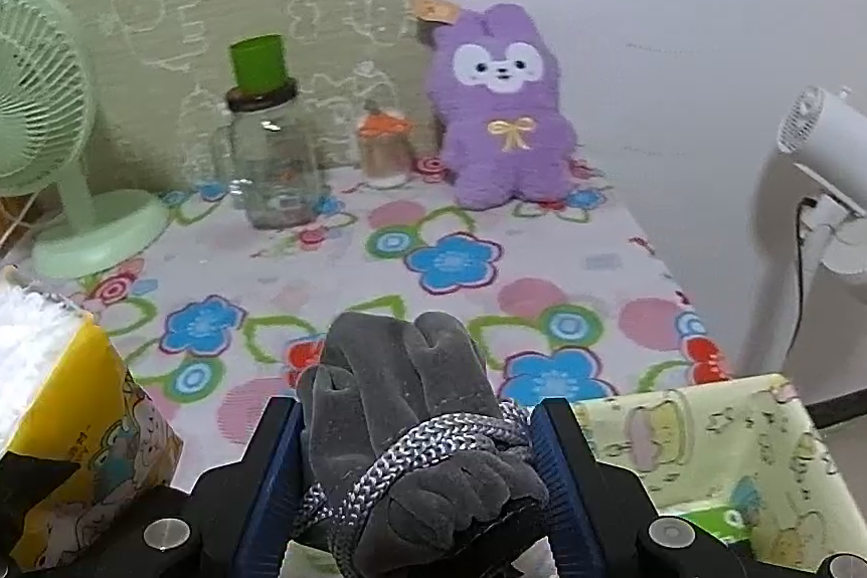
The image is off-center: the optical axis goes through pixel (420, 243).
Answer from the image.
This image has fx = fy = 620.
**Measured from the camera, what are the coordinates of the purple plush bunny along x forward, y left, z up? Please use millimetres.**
[587, -73, 176]

